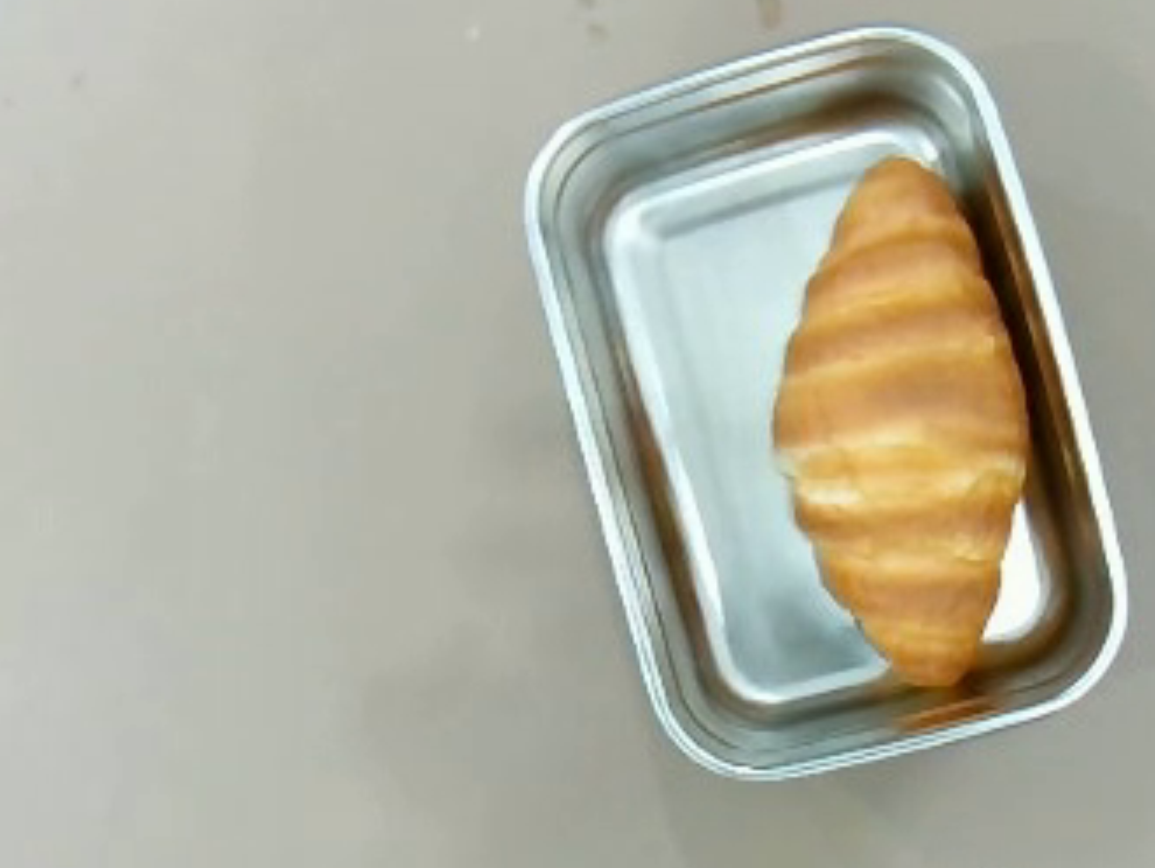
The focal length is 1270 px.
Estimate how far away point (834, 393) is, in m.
0.334
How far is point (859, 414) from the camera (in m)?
0.329
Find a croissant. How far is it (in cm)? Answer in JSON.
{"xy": [901, 421], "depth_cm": 32.2}
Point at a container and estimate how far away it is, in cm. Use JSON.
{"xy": [680, 208], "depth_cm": 37.2}
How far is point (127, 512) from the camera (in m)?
0.429
